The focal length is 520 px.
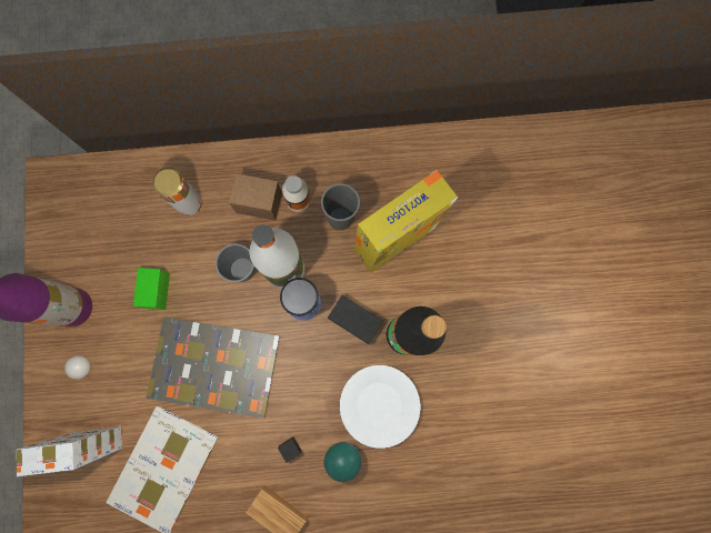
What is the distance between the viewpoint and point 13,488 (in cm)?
162.0

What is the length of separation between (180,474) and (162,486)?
0.123 feet

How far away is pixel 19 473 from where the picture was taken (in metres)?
0.76

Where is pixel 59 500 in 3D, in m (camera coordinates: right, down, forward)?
(-0.536, 0.423, 0.928)

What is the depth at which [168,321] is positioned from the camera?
0.98 meters

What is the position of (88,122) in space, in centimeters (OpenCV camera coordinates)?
(-61.5, -33.1, 118.1)

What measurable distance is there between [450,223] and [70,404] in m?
0.80

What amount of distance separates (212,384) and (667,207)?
0.95 m

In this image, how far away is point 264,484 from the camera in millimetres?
944

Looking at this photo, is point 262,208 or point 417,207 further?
point 262,208

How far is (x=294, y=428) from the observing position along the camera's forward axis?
37.89 inches

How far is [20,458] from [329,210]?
0.65 metres

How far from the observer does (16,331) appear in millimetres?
1700

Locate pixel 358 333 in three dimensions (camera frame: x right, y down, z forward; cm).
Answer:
(0.4, 12.4, 96.2)

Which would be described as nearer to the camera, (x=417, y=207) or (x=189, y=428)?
(x=417, y=207)

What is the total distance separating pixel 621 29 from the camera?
1.04 metres

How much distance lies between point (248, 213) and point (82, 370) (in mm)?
416

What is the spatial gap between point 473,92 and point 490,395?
2.293 ft

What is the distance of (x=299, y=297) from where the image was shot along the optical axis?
2.889 ft

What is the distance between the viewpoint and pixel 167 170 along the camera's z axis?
897 millimetres
